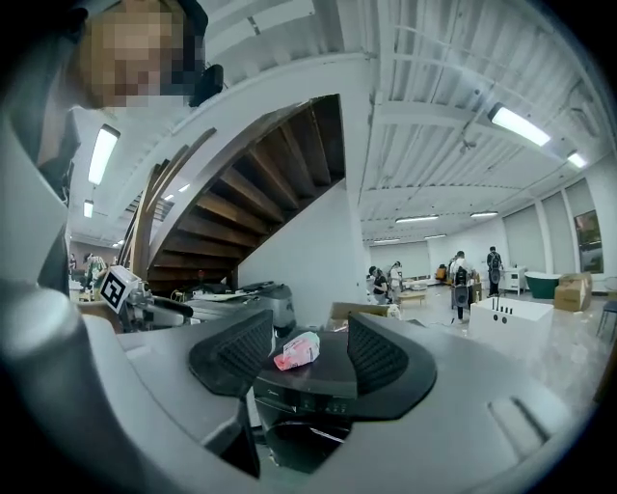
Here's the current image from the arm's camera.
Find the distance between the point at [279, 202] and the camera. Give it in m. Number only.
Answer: 1.7
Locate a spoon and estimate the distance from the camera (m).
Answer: not in frame
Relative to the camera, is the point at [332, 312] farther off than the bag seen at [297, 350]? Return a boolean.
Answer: true
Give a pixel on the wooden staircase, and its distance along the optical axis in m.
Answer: [259, 192], 1.4 m
